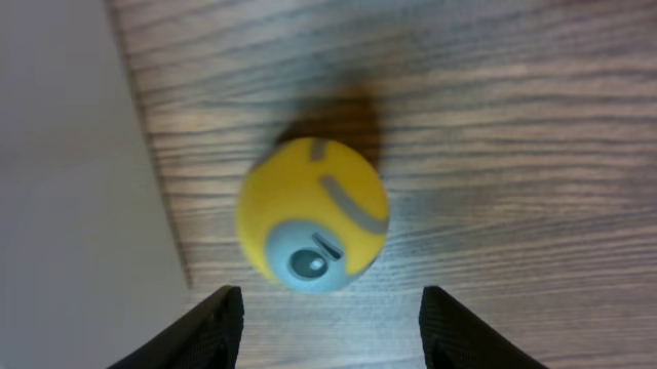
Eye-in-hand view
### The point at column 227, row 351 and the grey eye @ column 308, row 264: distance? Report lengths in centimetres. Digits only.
3.2

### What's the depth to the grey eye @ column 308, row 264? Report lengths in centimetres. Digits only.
10.3

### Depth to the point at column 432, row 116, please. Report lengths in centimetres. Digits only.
13.8

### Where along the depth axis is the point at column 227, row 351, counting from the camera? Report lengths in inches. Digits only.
3.4

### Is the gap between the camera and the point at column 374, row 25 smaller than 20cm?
Yes

